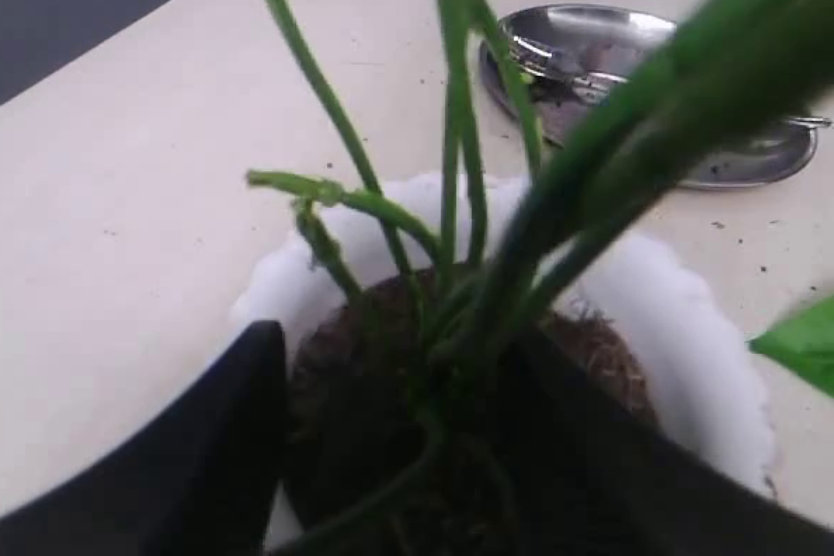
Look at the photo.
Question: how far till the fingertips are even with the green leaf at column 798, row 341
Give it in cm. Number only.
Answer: 15.0

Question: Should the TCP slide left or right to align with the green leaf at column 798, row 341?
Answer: right

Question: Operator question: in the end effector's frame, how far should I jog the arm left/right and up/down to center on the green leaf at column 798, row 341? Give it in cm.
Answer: right: 17.2 and down: 9.1

